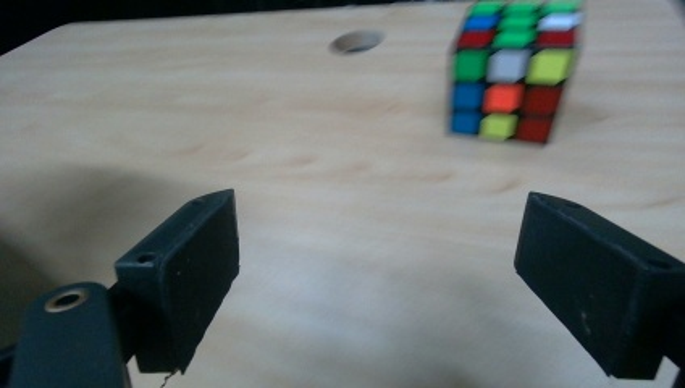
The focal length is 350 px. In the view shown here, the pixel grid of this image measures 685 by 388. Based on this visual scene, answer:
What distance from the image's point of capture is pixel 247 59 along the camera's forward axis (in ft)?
1.15

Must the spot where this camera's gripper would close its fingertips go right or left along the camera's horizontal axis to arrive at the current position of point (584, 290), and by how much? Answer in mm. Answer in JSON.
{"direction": "right", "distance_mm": 42}

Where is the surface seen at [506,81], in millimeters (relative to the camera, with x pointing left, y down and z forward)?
(-83, -57, 177)

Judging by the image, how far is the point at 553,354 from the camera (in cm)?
12.5

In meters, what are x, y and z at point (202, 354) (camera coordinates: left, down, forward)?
(0.059, 0.069, 0.149)

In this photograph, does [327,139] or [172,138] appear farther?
[172,138]

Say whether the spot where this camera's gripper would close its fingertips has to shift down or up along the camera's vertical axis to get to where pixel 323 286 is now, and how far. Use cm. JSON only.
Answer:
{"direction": "down", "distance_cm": 3.6}

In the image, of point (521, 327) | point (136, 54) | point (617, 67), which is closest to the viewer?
point (521, 327)

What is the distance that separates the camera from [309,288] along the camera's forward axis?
16.1cm

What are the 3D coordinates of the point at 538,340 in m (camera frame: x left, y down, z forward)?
(-0.073, 0.054, 0.129)

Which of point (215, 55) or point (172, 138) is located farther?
point (215, 55)

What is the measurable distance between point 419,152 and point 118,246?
184 mm

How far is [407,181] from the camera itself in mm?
196

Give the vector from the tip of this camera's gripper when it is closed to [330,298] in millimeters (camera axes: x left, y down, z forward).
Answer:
(14, 40, 43)

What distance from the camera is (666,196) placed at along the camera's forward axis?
0.524 ft

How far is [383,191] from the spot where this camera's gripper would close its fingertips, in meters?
0.08

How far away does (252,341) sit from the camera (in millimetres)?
148

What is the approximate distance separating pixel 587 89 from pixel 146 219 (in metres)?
0.29

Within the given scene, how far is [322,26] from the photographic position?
0.37 meters

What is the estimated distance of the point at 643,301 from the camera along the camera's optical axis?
61 millimetres

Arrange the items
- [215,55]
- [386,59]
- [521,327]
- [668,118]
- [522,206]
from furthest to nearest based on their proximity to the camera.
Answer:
1. [215,55]
2. [386,59]
3. [668,118]
4. [522,206]
5. [521,327]

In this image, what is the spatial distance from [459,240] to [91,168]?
0.27 meters

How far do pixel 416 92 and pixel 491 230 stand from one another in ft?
0.42

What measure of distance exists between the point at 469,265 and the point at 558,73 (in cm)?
10.0

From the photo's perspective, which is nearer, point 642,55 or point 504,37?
point 504,37

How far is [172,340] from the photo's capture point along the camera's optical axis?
0.07 metres

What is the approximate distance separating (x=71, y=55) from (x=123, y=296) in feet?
1.83
